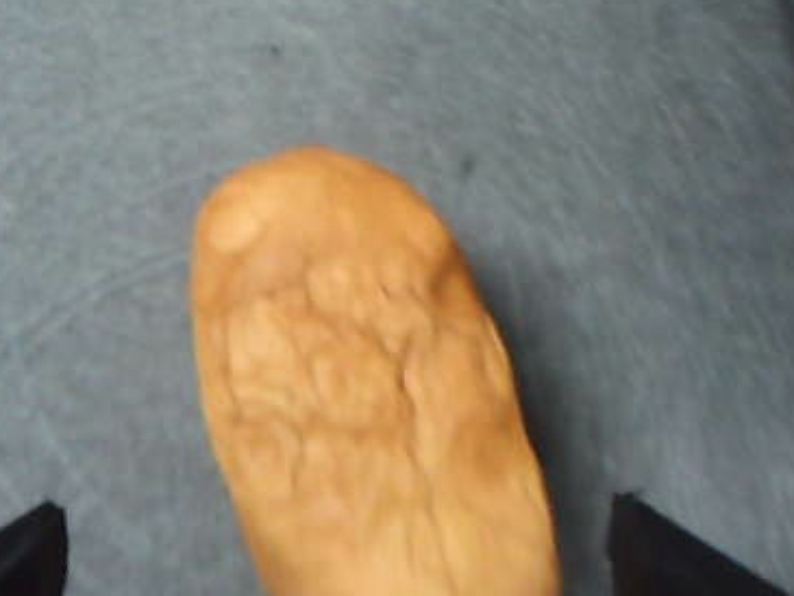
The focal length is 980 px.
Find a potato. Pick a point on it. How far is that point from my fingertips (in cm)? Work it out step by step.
Where the fingertips would meet: pixel (344, 532), depth ≈ 12.3 cm
Potato: pixel (375, 418), depth ≈ 15.1 cm
Ahead = object depth − fingertip depth = 15.1 − 12.3 = 2.8 cm
Right of the fingertips ≈ 0.5 cm
Down from the fingertips ≈ -1.1 cm
Distance = √(ahead² + right² + down²) = √(2.8² + 0.5² + (-1.1)²) = 3.0 cm
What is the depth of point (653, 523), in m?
0.111
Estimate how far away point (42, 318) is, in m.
0.203
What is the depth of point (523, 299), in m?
0.203
